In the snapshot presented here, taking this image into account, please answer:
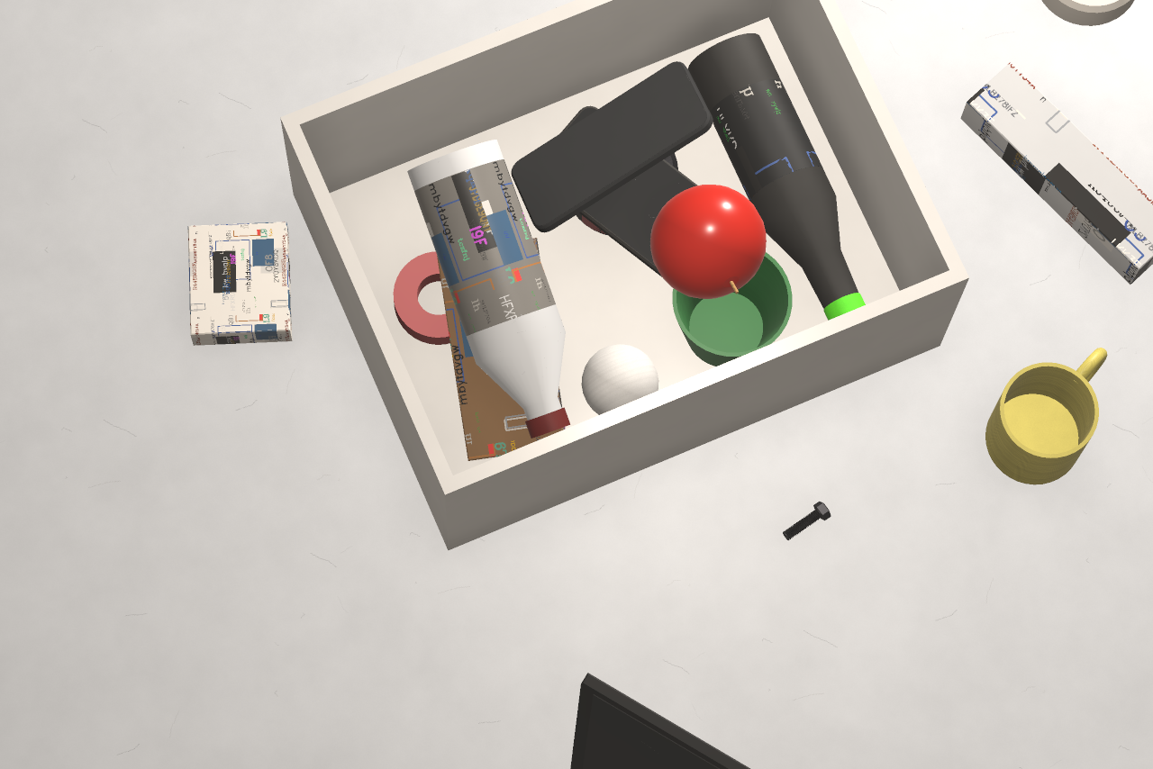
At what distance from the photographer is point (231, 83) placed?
2.69 metres

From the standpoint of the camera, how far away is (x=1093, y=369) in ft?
8.43

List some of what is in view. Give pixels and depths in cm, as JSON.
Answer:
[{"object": "mug", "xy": [1044, 420], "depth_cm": 262.6}, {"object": "box", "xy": [240, 284], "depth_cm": 261.4}]

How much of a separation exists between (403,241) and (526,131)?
0.421 ft

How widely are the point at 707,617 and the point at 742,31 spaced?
1.507 feet

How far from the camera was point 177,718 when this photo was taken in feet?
8.38

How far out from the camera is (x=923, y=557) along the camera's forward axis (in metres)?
2.60

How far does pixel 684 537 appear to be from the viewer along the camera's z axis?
2.60 metres

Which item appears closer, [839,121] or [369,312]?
[369,312]

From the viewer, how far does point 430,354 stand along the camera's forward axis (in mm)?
2630

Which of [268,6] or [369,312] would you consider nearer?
[369,312]

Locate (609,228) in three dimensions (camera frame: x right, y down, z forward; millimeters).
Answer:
(24, -114, 2569)

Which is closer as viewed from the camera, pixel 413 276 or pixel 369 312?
pixel 369 312

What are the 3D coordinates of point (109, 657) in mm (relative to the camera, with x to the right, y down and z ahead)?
(-340, 199, 2566)

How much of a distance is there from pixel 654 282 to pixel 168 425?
0.38 m

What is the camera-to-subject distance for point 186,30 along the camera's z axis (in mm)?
2699

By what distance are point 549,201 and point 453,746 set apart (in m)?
0.40

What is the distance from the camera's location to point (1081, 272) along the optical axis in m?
2.66
